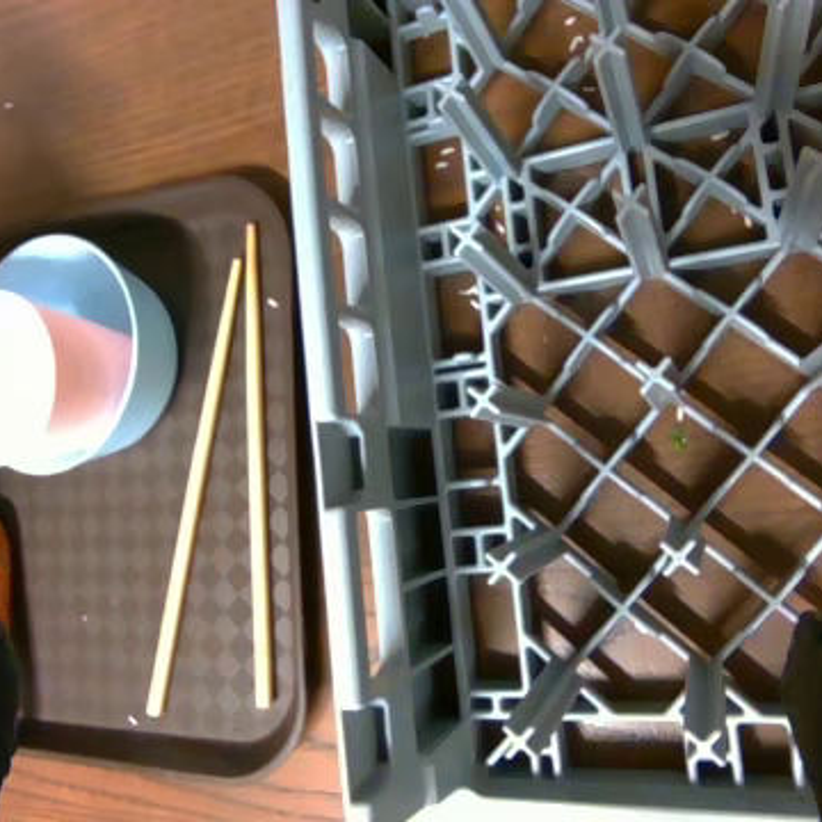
Operator: Swiping the light-blue cup @ x=58, y=270 away from the gripper: left or right, from the camera's view?
[a] right
[b] left
Robot: [b]
Operator: If the light-blue cup @ x=58, y=270 slid sideways at a constant speed, which way, right or left, would get it out of the photo sooner?
[a] right
[b] left
Robot: [b]
